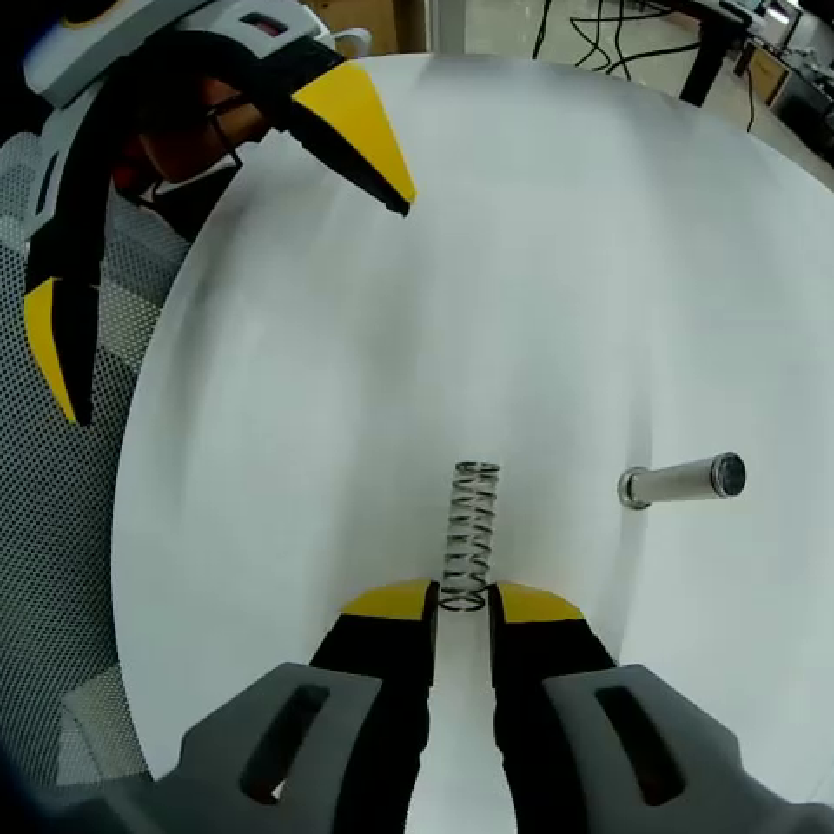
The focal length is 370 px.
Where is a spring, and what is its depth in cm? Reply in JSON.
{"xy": [473, 478], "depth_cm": 12.7}
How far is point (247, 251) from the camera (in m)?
0.157
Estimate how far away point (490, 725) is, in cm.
10.7
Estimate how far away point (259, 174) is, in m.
0.174
